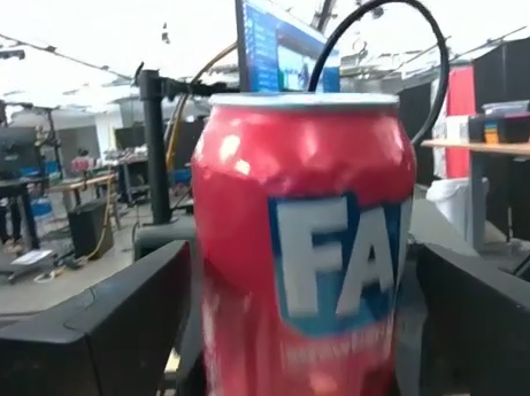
- How far is it from the fingertips to the can @ (301,269)?
- Approx. 27 mm.
